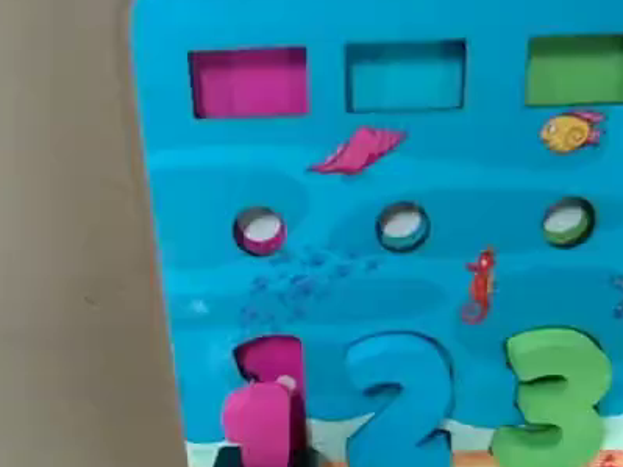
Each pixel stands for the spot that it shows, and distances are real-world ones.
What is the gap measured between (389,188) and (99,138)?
0.219 feet

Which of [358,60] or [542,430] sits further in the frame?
[542,430]

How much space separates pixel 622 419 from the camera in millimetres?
151

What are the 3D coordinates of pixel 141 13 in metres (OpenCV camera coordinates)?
(-0.035, -0.045, 0.127)

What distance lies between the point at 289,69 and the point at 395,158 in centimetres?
2.9

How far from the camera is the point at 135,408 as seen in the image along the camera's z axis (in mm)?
160

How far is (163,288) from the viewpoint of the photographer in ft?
0.490

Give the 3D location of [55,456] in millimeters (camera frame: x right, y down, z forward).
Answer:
(-72, 63, 165)

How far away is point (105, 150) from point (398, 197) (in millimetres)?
68

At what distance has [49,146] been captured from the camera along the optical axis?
14.0 cm

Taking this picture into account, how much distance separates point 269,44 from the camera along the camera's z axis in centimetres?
12.8

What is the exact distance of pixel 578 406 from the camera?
14.4cm

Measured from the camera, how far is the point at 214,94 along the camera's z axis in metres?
0.132

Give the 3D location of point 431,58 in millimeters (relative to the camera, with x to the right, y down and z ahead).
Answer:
(25, -36, 130)

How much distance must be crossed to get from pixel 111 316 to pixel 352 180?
0.070 m

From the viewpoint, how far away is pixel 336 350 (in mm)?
147

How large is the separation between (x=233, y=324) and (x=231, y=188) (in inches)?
1.31

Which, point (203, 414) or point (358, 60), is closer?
point (358, 60)

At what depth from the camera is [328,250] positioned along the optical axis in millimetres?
140
